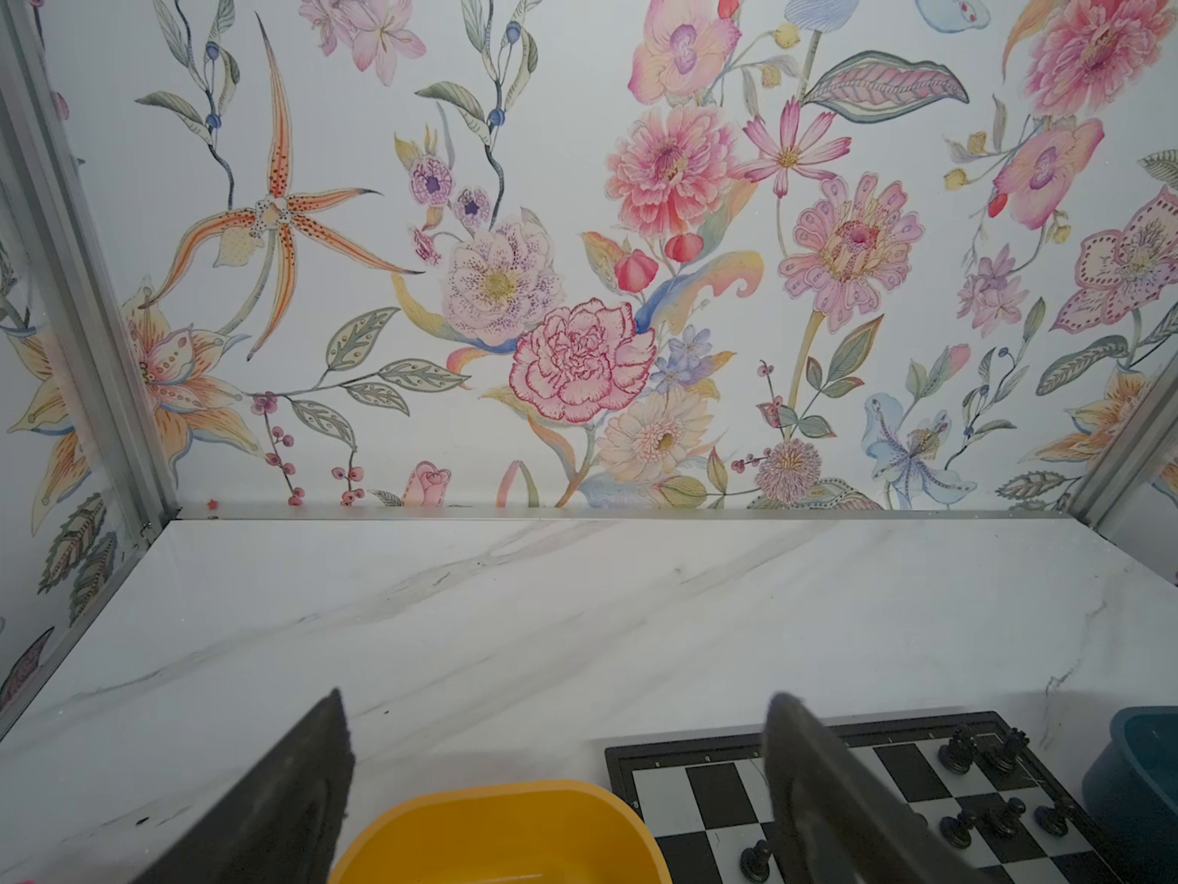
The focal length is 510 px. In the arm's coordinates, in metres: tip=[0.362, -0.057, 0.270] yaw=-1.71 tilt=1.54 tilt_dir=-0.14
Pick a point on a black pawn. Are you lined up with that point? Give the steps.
Black pawn: at (757, 855)
Going straight down, the gripper lands: below the picture
Error right in the picture ≈ 0.142 m
Error up in the picture ≈ 0.088 m
Picture right, in the arm's axes = (cos(yaw), sin(yaw)) = (cos(-1.71), sin(-1.71)) = (-0.139, -0.990)
Picture up, in the arm's axes = (-sin(yaw), cos(yaw)) = (0.990, -0.139)
Move = error right × picture right + error up × picture up = 0.142 × (-0.139, -0.990) + 0.088 × (0.990, -0.139) = (0.067, -0.153) m
Target = tip + move = (0.362, -0.057) + (0.067, -0.153) = (0.429, -0.210) m
Distance to move = √(0.067² + (-0.153)²) = 0.167 m
Lined up (within 0.02 m)? 0.167 ≥ 0.02, so no
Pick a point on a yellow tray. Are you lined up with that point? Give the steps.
Yellow tray: at (543, 839)
Going straight down, the gripper lands: below the picture
Error right in the picture ≈ 0.019 m
Error up in the picture ≈ 0.092 m
Picture right, in the arm's axes = (cos(yaw), sin(yaw)) = (cos(-1.71), sin(-1.71)) = (-0.139, -0.990)
Picture up, in the arm's axes = (-sin(yaw), cos(yaw)) = (0.990, -0.139)
Move = error right × picture right + error up × picture up = 0.019 × (-0.139, -0.990) + 0.092 × (0.990, -0.139) = (0.088, -0.032) m
Target = tip + move = (0.362, -0.057) + (0.088, -0.032) = (0.450, -0.089) m
Distance to move = √(0.088² + (-0.032)²) = 0.094 m
Lined up (within 0.02 m)? 0.094 ≥ 0.02, so no
